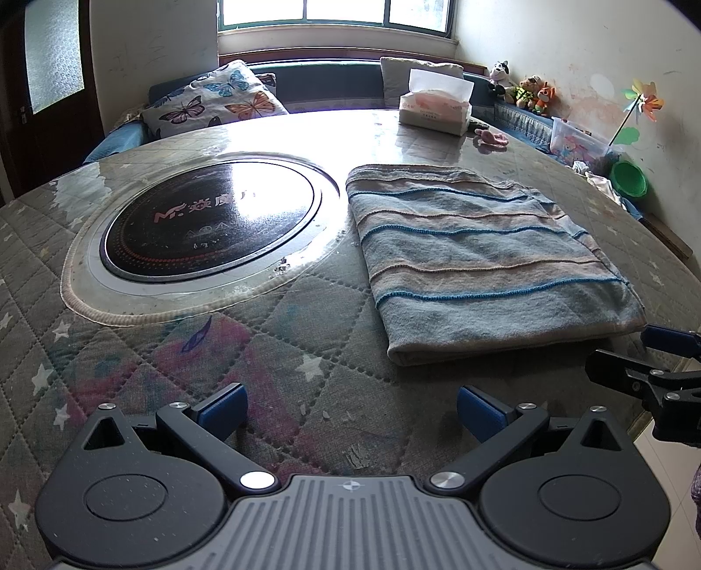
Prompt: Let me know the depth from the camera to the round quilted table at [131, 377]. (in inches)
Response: 6.1 inches

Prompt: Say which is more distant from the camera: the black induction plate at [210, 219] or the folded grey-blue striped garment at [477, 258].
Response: The black induction plate

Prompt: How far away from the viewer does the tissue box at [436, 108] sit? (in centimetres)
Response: 47.8 centimetres

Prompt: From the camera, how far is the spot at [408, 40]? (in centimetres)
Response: 204.5 centimetres

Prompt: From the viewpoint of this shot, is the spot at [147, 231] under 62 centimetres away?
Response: Yes

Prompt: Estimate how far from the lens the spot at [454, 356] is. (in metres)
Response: 0.163 metres

